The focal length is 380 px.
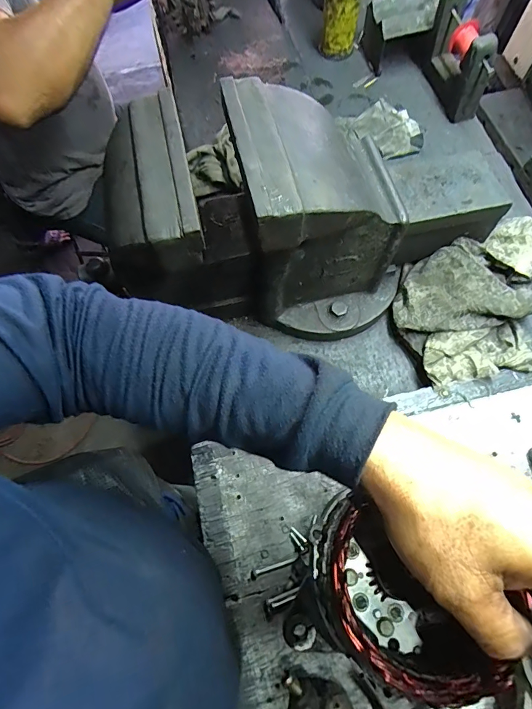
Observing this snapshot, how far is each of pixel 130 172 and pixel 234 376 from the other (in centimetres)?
28.2

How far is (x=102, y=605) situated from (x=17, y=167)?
1.065m

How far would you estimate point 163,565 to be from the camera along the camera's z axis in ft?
0.997

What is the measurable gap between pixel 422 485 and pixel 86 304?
0.234 metres

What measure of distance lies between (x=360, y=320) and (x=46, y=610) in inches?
19.13

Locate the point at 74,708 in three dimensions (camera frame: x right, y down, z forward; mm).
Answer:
(-102, 187, 203)

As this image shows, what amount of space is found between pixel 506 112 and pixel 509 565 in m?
1.192

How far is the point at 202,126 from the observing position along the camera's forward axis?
0.792 meters

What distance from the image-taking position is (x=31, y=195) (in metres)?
0.953

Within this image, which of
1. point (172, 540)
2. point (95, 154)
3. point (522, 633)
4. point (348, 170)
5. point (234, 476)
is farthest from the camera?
point (95, 154)

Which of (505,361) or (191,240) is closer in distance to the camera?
(191,240)

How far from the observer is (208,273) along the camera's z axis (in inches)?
19.49

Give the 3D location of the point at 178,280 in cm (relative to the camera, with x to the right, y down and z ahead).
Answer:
(-11.1, -9.4, 48.6)

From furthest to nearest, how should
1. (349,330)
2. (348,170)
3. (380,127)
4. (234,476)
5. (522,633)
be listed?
(380,127), (349,330), (234,476), (348,170), (522,633)

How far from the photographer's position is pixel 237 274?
516mm

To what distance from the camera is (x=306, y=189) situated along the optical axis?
37.2 cm

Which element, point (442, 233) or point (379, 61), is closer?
point (442, 233)

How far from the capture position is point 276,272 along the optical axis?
1.544ft

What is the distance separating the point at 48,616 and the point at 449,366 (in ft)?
1.732

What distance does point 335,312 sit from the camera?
568mm

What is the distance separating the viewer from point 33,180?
943 mm

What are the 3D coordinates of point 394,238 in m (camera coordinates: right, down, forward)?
(0.159, -0.143, 0.471)

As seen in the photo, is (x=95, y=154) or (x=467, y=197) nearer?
(x=467, y=197)
